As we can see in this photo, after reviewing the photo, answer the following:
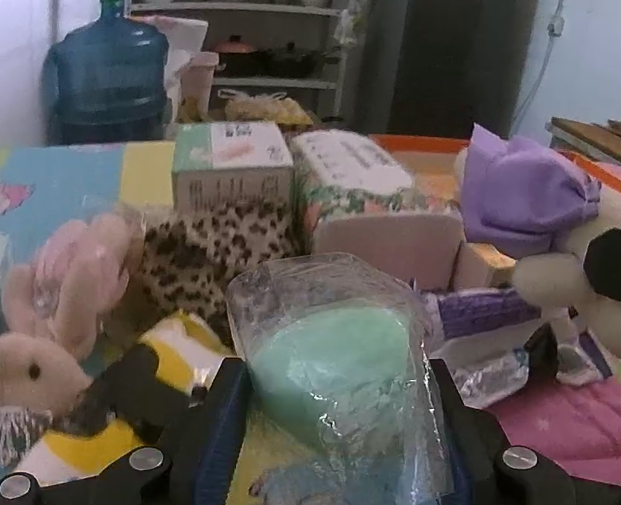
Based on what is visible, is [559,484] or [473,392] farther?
[473,392]

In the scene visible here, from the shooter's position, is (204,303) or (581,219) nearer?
(581,219)

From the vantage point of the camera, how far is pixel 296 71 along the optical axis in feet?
6.656

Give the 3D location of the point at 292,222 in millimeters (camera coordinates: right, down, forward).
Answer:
(-10, -16, 244)

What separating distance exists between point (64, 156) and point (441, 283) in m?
0.370

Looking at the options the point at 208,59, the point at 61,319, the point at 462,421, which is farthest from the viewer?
the point at 208,59

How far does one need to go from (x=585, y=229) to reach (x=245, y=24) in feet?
7.371

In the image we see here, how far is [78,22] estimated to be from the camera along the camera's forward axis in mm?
1005

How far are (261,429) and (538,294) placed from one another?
88 millimetres

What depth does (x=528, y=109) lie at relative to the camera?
2.040 meters

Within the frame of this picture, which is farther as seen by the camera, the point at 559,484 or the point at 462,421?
the point at 462,421

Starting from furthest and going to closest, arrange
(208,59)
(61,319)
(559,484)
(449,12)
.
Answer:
(449,12) > (208,59) > (61,319) > (559,484)

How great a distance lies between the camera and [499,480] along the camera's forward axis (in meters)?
0.072

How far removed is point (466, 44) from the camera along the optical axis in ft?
6.117

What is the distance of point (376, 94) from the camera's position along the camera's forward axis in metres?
2.084

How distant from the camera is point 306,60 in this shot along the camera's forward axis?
2.023 m

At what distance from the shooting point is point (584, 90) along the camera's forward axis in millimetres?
1672

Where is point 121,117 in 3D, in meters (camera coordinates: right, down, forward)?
(-0.418, -0.295, 0.922)

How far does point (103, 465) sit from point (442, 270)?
0.202 meters

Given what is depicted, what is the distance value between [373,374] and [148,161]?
0.369 metres

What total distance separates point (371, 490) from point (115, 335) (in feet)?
0.521

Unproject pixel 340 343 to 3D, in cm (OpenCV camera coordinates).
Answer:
(0.7, 2.1, 10.4)

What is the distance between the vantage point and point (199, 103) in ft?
4.643
